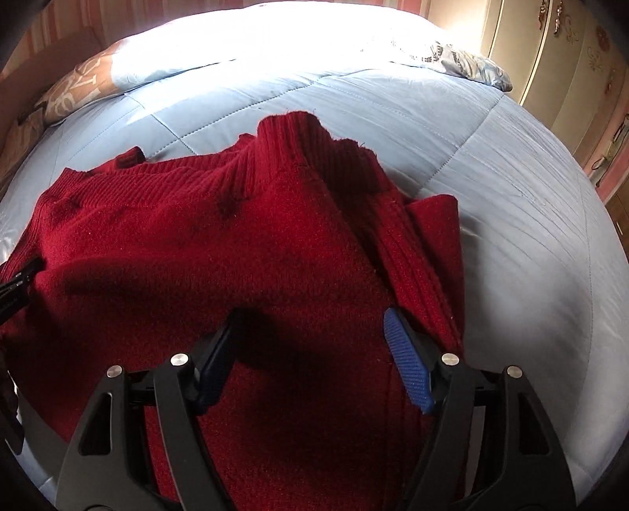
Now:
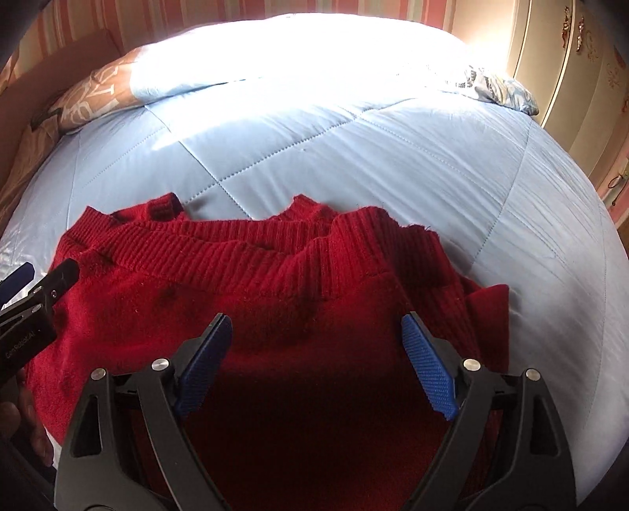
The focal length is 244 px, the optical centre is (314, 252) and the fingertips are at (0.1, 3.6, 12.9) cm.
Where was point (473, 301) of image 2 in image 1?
[414, 210]
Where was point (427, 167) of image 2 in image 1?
[379, 116]
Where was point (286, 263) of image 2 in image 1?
[216, 171]
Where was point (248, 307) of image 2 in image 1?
[177, 209]
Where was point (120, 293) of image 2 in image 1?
[80, 223]
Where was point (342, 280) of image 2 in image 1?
[262, 177]
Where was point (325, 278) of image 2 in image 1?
[249, 178]
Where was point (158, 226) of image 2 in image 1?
[122, 172]
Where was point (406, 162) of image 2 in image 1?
[358, 113]
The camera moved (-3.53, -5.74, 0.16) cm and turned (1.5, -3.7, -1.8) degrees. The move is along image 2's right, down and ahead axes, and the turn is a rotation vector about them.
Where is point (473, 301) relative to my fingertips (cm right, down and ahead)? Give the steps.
Match in image 1: (414, 210)
Lens distortion: too large to triangulate
Depth by eye ≈ 13.8 cm
Right of the camera ≈ 10.8 cm
Down from the camera ≈ 3.4 cm
Offset = (right, down, depth) - fingertips = (10.8, 3.4, 13.8) - (0.1, 3.6, 12.9) = (10.7, -0.2, 0.9) cm
Would the fingertips close on that exact spot? no
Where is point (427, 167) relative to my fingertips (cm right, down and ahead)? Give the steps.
Match in image 1: (379, 116)
Lens distortion: too large to triangulate
Depth by eye ≈ 25.8 cm
Right of the camera ≈ 13.5 cm
Down from the camera ≈ -10.2 cm
Offset = (right, down, depth) - fingertips = (13.5, -10.2, 25.8) - (0.1, 3.6, 12.9) = (13.4, -13.8, 12.9) cm
Would the fingertips close on that exact spot? no
